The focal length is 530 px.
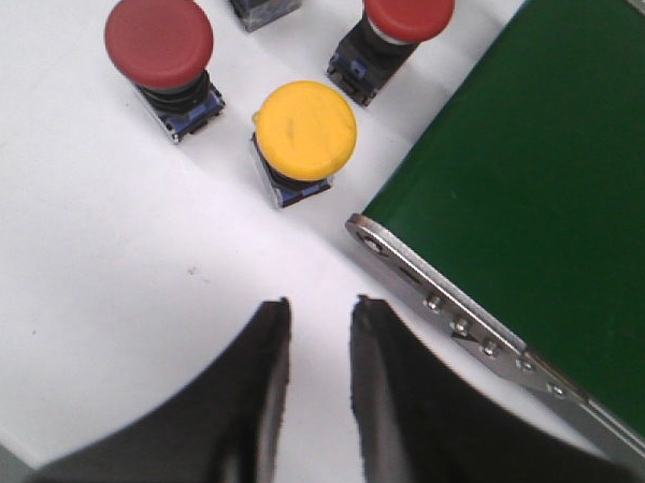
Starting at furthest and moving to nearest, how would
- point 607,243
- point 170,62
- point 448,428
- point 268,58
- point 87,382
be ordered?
point 268,58 > point 87,382 > point 607,243 > point 170,62 > point 448,428

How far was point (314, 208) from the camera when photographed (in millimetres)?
267

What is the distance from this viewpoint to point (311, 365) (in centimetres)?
26.0

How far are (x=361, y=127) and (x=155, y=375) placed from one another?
159 mm

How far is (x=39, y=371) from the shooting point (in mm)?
240

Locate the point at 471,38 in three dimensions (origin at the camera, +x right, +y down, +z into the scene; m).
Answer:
(0.083, -0.113, 0.289)

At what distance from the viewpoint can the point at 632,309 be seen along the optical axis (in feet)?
0.701

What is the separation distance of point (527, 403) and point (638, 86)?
16.1 cm

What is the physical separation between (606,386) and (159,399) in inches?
7.45

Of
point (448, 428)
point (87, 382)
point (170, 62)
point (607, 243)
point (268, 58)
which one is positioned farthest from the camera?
point (268, 58)

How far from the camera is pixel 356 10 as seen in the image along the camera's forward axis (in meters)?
0.281

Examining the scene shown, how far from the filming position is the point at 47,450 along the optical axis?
0.238 m

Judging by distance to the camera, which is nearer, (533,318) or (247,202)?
(533,318)

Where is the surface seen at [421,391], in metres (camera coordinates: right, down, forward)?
(0.015, 0.023, 0.082)

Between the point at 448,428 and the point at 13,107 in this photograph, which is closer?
the point at 448,428

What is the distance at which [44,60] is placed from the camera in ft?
0.830

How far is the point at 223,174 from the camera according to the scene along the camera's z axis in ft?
0.860

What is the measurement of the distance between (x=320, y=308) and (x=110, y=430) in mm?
109

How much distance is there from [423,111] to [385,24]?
84 mm

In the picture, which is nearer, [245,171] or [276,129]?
[276,129]

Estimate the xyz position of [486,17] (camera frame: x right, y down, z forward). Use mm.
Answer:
(92, -126, 292)

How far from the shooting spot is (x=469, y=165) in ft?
0.683

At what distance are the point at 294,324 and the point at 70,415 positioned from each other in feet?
0.350
